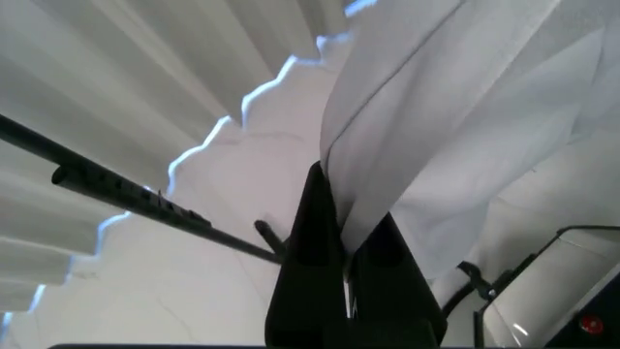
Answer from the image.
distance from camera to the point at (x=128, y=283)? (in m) 1.162m.
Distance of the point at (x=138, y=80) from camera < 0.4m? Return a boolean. False
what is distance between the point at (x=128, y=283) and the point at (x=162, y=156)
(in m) Straight line: 0.492m.
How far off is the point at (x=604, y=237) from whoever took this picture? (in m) It's about 0.582m away.
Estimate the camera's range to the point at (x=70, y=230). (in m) I'd say 1.175m.
